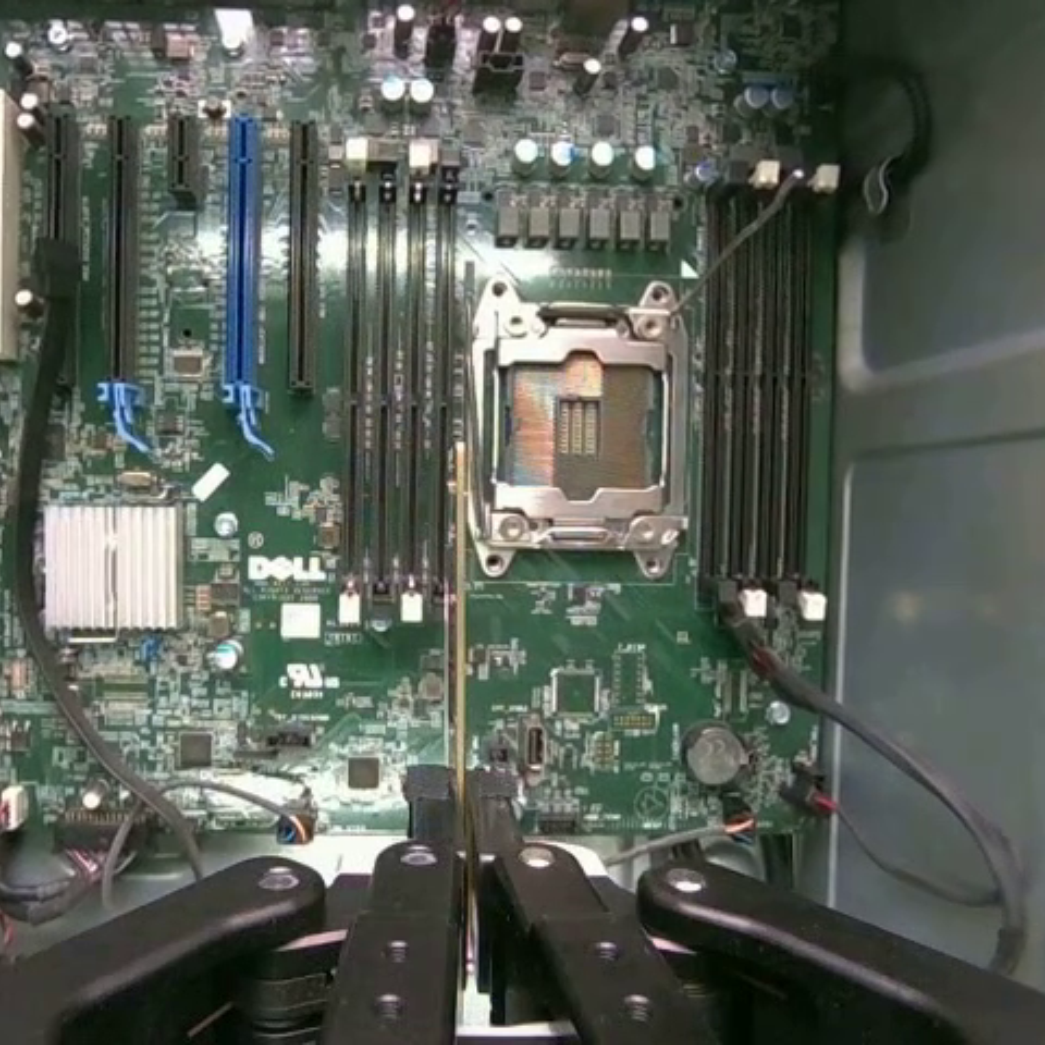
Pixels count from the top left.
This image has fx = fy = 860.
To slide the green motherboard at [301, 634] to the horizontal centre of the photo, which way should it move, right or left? Right
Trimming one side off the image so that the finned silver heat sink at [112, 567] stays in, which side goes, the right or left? Right
